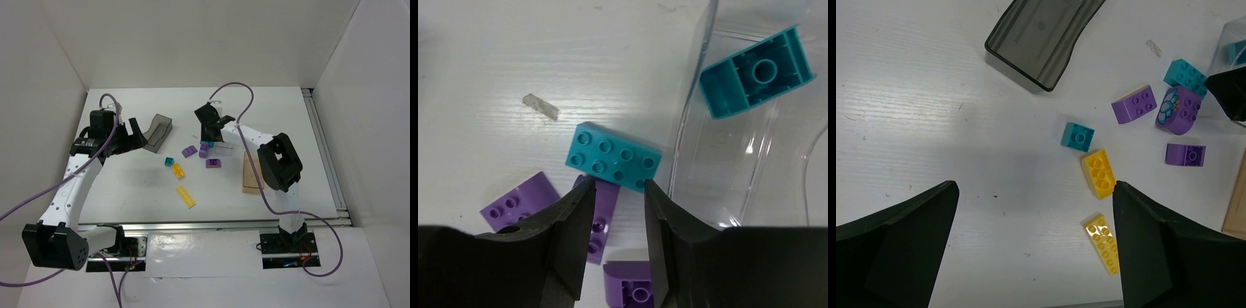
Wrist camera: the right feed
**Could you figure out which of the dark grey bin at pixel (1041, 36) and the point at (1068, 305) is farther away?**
The point at (1068, 305).

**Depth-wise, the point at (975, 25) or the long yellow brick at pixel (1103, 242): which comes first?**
The point at (975, 25).

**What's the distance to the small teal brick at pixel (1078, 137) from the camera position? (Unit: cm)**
About 34.2 cm.

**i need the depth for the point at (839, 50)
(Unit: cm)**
About 26.7 cm.

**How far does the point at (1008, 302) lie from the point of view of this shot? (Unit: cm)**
About 35.5 cm.

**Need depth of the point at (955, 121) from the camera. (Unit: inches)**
About 12.1 in.

